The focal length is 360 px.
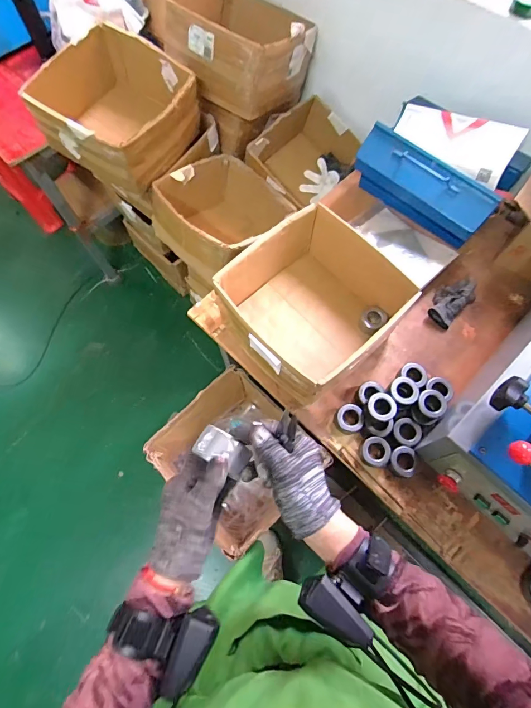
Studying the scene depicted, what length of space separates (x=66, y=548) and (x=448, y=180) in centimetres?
167.7

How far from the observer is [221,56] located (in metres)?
0.939

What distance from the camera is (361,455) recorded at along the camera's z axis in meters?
0.786

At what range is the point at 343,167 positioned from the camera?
1.247m

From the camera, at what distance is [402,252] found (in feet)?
3.064

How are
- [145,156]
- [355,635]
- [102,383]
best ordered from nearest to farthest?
1. [355,635]
2. [145,156]
3. [102,383]

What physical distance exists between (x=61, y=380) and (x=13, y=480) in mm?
405

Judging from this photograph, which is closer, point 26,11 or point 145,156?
point 145,156

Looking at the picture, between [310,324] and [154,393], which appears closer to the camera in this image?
[310,324]

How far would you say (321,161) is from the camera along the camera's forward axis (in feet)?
4.143

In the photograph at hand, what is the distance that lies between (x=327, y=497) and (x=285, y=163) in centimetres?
121.2

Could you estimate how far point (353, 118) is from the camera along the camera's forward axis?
108.7cm

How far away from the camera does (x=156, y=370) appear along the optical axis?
1.522m

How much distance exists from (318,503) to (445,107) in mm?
995

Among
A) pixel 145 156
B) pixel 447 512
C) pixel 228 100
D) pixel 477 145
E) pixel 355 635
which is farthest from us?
pixel 228 100

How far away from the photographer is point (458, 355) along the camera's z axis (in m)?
0.864

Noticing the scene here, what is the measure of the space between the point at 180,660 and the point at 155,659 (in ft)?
0.083

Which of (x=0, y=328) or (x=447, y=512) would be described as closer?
(x=447, y=512)

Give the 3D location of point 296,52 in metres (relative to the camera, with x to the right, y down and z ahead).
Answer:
(0.085, -0.826, 0.996)

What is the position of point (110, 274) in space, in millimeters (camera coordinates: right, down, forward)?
(-705, -364, 1658)

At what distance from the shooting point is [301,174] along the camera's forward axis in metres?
1.277

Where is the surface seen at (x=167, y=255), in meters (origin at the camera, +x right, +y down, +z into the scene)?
(-0.349, -0.353, 1.297)

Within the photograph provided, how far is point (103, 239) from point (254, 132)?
3.434 feet
